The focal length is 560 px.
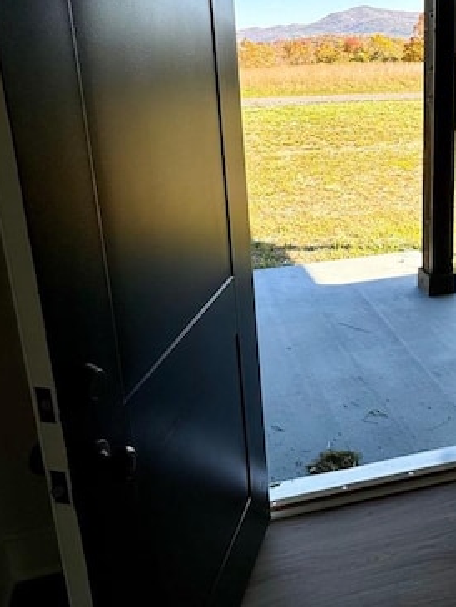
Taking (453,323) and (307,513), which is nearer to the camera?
(307,513)

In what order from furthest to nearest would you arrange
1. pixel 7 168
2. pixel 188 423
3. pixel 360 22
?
pixel 360 22
pixel 188 423
pixel 7 168

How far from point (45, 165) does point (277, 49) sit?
4.08m

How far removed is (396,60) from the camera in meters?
3.93

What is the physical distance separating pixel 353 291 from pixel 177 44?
2887mm

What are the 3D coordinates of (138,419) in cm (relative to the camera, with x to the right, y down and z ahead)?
(-15, 19, 112)

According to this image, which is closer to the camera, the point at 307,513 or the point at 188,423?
the point at 188,423

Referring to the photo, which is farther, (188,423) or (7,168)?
(188,423)

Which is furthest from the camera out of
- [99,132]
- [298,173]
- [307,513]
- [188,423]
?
[298,173]

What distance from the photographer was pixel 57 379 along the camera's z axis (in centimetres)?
87

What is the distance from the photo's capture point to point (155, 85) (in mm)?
1065

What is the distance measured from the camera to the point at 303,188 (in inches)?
201

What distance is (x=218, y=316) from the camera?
151cm

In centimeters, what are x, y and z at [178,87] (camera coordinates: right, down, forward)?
(-10, -47, 116)

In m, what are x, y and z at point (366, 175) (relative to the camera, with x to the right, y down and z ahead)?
(1.30, -1.22, 4.98)

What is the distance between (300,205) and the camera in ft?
16.6

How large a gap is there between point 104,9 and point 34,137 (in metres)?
0.29

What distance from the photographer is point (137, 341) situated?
3.57ft

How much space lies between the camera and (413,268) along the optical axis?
4077 millimetres

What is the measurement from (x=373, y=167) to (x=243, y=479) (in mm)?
3824

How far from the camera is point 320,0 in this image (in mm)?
3906

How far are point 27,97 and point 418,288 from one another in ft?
11.1

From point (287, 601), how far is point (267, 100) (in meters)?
4.30
